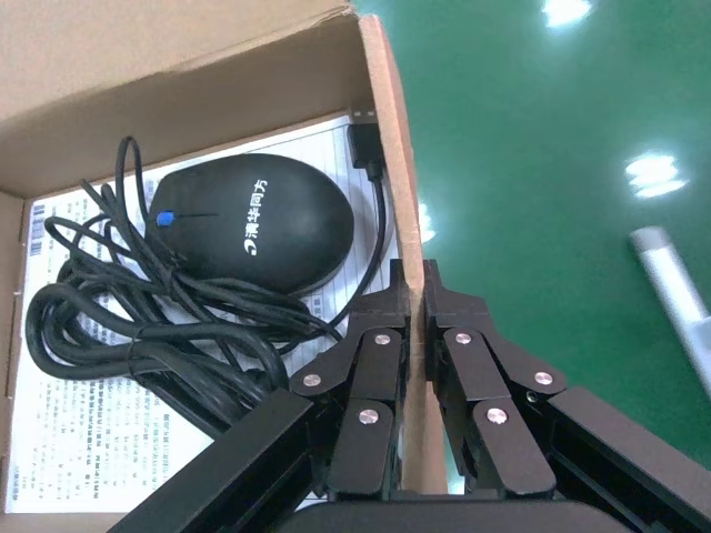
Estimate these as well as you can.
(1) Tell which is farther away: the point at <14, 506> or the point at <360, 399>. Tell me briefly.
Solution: The point at <14, 506> sits farther back.
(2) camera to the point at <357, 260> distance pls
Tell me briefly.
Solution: Approximately 0.212 m.
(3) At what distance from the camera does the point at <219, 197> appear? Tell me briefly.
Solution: The camera is 0.206 m from the point at <219, 197>.
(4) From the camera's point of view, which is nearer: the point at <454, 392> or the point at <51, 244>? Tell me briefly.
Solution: Looks like the point at <454, 392>.
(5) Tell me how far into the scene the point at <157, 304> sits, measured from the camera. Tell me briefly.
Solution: Approximately 0.222 m.
